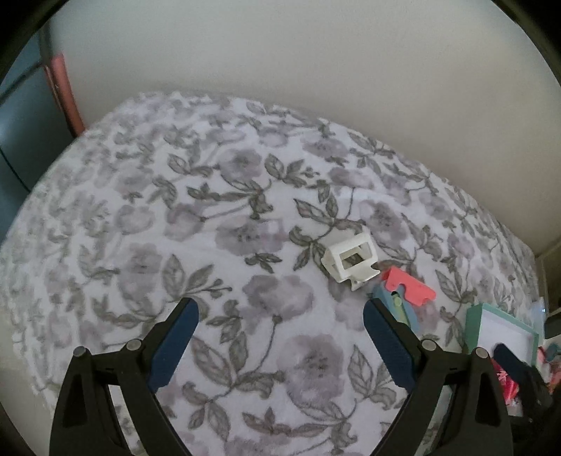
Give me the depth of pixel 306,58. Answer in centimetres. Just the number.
29.4
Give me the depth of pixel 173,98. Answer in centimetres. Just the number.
39.7
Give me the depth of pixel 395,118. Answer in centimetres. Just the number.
31.7
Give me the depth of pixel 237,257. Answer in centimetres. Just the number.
22.1
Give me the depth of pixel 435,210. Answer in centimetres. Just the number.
27.7
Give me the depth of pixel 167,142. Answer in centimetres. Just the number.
30.7
